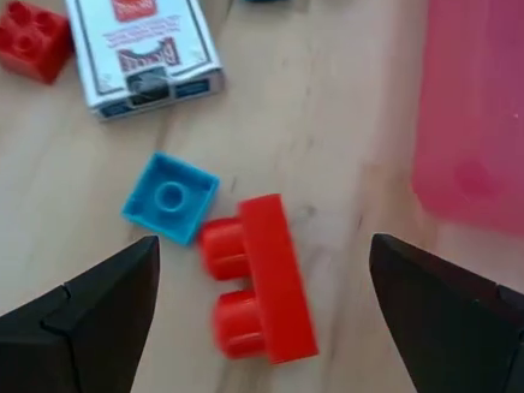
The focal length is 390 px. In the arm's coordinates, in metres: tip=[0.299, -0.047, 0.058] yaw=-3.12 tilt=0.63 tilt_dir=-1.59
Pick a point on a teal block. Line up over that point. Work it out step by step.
Teal block: at (170, 195)
Spot straight below the gripper: (256, 263)
Error right in the picture ≈ -0.037 m
Error up in the picture ≈ 0.032 m
Picture right, in the arm's axes = (cos(yaw), sin(yaw)) = (cos(-3.12), sin(-3.12)) = (-1.000, -0.022)
Picture up, in the arm's axes = (-sin(yaw), cos(yaw)) = (0.022, -1.000)
Move = error right × picture right + error up × picture up = -0.037 × (-1.000, -0.022) + 0.032 × (0.022, -1.000) = (0.038, -0.031) m
Target = tip + move = (0.299, -0.047) + (0.038, -0.031) = (0.337, -0.078) m
Distance to move = √(0.038² + (-0.031)²) = 0.049 m
Lined up before moving (within 0.02 m)? 0.049 ≥ 0.02, so no
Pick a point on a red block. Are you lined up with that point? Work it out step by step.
Red block: at (258, 281)
Spot straight below the gripper: (256, 263)
Error right in the picture ≈ 0.001 m
Error up in the picture ≈ -0.007 m
Picture right, in the arm's axes = (cos(yaw), sin(yaw)) = (cos(-3.12), sin(-3.12)) = (-1.000, -0.022)
Picture up, in the arm's axes = (-sin(yaw), cos(yaw)) = (0.022, -1.000)
Move = error right × picture right + error up × picture up = 0.001 × (-1.000, -0.022) + (-0.007) × (0.022, -1.000) = (-0.001, 0.007) m
Target = tip + move = (0.299, -0.047) + (-0.001, 0.007) = (0.298, -0.040) m
Distance to move = √((-0.001)² + 0.007²) = 0.007 m
Lined up (within 0.02 m)? 0.007 < 0.02, so yes
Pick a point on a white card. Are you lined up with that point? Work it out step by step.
White card: at (140, 35)
Spot straight below the gripper: (256, 263)
Error right in the picture ≈ -0.056 m
Error up in the picture ≈ 0.113 m
Picture right, in the arm's axes = (cos(yaw), sin(yaw)) = (cos(-3.12), sin(-3.12)) = (-1.000, -0.022)
Picture up, in the arm's axes = (-sin(yaw), cos(yaw)) = (0.022, -1.000)
Move = error right × picture right + error up × picture up = -0.056 × (-1.000, -0.022) + 0.113 × (0.022, -1.000) = (0.058, -0.112) m
Target = tip + move = (0.299, -0.047) + (0.058, -0.112) = (0.357, -0.159) m
Distance to move = √(0.058² + (-0.112)²) = 0.126 m
Lined up (within 0.02 m)? 0.126 ≥ 0.02, so no
